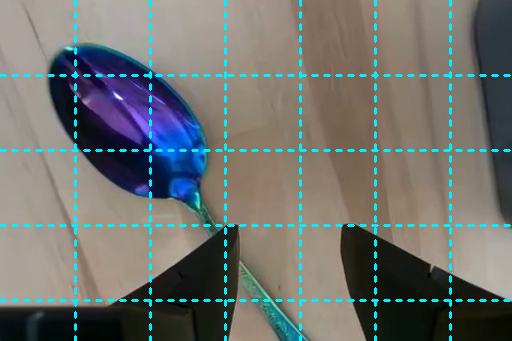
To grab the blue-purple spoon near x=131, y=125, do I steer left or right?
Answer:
left
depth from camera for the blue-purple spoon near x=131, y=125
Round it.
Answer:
about 4 in
